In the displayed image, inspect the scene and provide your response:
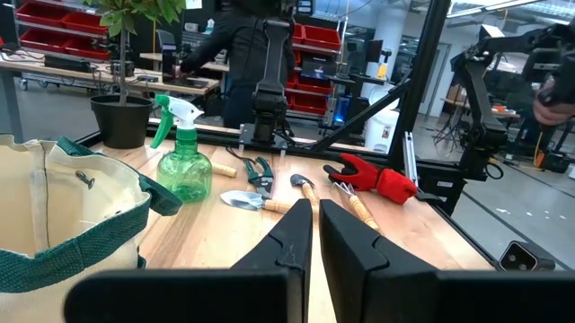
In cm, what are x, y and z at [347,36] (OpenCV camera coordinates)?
(92.3, -205.6, 465.7)

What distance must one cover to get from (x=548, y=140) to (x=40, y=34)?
7813mm

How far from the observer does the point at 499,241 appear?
2342mm

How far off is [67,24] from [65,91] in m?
0.923

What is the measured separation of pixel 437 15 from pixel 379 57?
364.9cm

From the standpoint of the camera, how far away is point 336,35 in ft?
15.229

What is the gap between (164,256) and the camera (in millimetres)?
345

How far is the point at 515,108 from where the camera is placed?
16.710ft

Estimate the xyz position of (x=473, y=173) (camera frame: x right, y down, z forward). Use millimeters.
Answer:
(528, 27, 828)

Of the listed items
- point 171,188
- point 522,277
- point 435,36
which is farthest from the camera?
point 435,36

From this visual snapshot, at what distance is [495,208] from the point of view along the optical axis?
2.934 meters

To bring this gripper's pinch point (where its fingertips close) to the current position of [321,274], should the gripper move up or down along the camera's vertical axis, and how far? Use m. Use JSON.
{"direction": "down", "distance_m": 0.118}

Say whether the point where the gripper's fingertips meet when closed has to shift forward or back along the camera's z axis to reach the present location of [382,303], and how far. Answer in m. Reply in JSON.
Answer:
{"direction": "back", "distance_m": 0.058}

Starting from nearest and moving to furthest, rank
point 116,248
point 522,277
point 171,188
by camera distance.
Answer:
point 522,277
point 116,248
point 171,188

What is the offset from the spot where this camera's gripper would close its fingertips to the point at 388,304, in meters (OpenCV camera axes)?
(0.007, 0.005, -0.061)

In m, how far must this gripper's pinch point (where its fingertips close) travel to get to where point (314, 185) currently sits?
0.501

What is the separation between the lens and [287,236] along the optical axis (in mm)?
74

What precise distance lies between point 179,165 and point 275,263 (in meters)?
0.428

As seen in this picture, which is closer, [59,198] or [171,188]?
[59,198]

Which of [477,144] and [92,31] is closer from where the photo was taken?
[477,144]

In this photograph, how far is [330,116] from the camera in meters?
4.744

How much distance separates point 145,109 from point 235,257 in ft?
1.419

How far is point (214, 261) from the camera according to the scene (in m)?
0.350

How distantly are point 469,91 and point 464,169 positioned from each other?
218mm

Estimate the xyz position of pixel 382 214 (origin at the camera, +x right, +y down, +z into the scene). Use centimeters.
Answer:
(17.0, 9.3, 53.5)

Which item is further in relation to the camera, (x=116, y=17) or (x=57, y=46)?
(x=57, y=46)

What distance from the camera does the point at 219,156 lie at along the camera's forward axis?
68.4 cm
